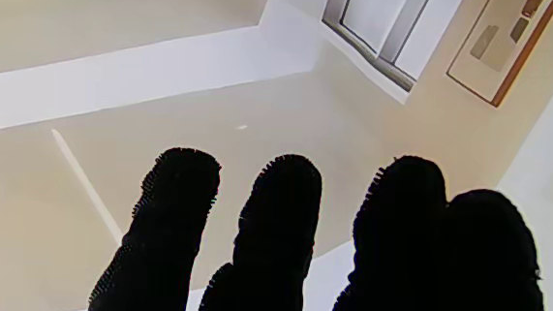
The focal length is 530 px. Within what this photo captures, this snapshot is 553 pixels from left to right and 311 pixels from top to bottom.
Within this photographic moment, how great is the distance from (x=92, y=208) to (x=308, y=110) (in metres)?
0.229

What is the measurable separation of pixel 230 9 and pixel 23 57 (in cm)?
19.8

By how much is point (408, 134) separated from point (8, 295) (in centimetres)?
44.1

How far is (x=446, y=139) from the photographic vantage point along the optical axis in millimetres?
575

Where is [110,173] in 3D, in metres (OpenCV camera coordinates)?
(-0.159, 0.017, 0.491)

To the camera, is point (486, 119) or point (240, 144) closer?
point (240, 144)

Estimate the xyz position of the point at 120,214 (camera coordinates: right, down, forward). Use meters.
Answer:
(-0.152, 0.057, 0.496)

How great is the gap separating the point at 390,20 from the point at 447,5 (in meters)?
0.054

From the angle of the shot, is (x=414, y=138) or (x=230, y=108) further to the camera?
(x=414, y=138)

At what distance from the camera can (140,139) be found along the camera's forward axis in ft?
1.612

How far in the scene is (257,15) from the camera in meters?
0.498

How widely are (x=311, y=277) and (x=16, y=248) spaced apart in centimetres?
29.9

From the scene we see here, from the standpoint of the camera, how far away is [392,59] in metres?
0.562

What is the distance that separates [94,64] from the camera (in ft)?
1.574

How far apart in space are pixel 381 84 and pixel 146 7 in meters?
0.244

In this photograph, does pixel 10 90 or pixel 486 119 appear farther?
pixel 486 119

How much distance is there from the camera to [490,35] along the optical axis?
0.558m

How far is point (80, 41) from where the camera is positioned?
0.476 m

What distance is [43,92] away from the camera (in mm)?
476

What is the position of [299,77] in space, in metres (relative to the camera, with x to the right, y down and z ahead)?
(0.019, -0.072, 0.516)

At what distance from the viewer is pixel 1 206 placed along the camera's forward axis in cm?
48.2
